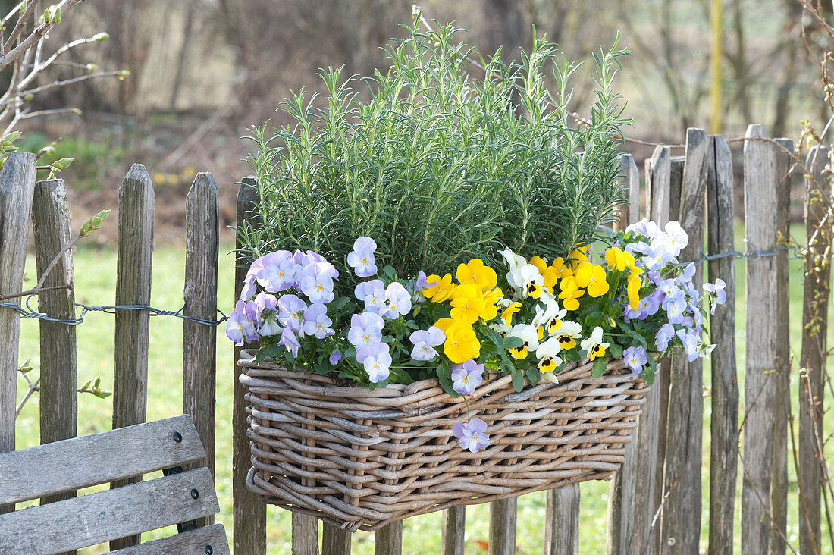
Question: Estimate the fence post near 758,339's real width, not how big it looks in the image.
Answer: 4 cm.

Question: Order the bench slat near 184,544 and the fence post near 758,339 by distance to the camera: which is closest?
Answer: The bench slat.

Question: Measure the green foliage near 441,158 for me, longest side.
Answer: 44 cm.

